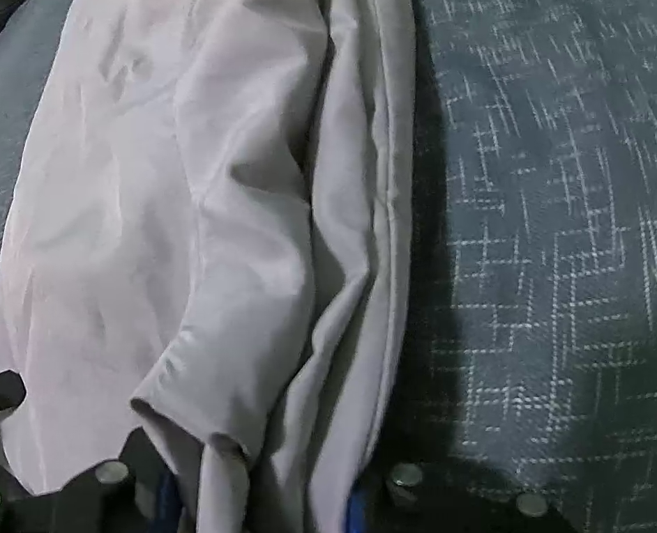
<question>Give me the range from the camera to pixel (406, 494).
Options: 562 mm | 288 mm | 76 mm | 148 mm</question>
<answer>76 mm</answer>
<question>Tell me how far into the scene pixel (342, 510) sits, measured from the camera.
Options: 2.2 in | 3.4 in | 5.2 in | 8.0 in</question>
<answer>3.4 in</answer>
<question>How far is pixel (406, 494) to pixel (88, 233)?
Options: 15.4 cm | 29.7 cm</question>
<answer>15.4 cm</answer>
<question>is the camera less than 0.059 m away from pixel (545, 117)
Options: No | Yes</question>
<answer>No</answer>
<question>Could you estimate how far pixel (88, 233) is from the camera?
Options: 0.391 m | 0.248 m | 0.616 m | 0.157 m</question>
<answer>0.157 m</answer>
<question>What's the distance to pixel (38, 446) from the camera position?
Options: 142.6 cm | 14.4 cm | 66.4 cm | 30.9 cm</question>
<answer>14.4 cm</answer>
